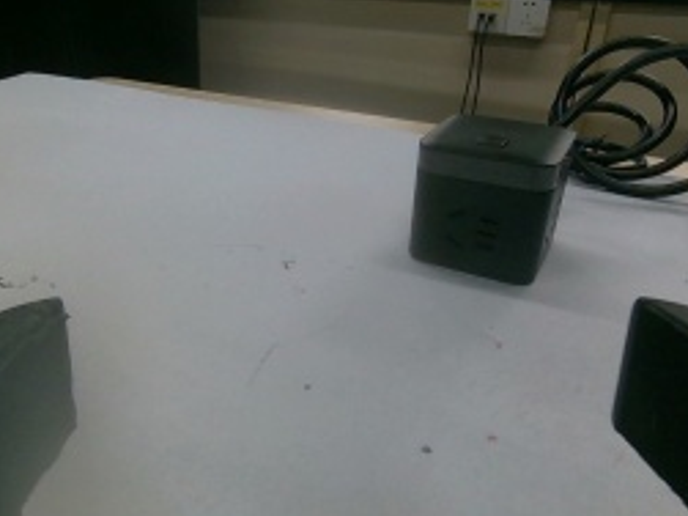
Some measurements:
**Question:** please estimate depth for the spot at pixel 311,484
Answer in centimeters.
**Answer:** The range from the camera to the spot at pixel 311,484 is 16.8 centimeters.

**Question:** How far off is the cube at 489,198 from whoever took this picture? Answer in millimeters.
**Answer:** From the lens, the cube at 489,198 is about 260 millimeters away.

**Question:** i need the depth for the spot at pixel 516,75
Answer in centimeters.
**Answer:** Relative to the camera, the spot at pixel 516,75 sits at a depth of 148.6 centimeters.

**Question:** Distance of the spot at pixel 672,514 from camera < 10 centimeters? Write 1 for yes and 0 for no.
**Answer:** 0

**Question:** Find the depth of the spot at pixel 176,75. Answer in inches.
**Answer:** Relative to the camera, the spot at pixel 176,75 sits at a depth of 52.8 inches.

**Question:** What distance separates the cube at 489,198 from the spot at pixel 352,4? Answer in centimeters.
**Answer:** As the crow flies, the cube at 489,198 to the spot at pixel 352,4 is 143.8 centimeters.

